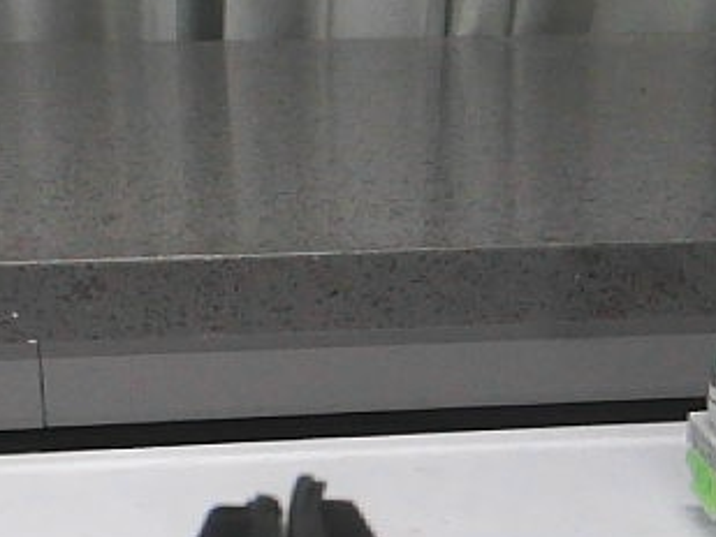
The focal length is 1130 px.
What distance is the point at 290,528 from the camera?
11.3 centimetres

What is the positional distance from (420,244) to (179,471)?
152mm

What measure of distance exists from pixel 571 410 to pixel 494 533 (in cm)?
11.4

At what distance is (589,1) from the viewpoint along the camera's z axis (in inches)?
47.21

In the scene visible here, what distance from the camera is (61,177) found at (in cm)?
62.6

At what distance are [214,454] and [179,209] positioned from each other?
0.13 meters

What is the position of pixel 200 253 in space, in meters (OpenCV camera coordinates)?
(-0.071, -0.007, 0.507)

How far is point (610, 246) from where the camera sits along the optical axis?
52.5 cm

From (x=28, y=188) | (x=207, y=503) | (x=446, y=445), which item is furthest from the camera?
(x=28, y=188)

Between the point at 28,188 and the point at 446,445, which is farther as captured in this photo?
the point at 28,188

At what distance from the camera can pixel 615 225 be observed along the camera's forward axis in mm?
549

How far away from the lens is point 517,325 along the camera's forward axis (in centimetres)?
53.5

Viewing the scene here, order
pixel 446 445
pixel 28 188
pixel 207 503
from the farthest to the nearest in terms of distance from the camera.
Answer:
pixel 28 188
pixel 446 445
pixel 207 503

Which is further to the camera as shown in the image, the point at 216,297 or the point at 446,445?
the point at 446,445

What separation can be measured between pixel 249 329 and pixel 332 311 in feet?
0.13

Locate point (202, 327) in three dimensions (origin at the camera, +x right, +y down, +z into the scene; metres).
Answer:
(-0.071, 0.027, 0.512)

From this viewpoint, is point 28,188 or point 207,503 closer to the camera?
point 207,503

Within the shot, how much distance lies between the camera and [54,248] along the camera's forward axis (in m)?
0.51

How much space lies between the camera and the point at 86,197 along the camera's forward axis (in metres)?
0.59

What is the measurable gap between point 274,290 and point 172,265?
0.155 feet

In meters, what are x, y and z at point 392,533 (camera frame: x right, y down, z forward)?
(0.014, 0.111, 0.471)

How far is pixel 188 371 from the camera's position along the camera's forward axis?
1.735 feet

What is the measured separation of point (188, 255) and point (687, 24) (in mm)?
840
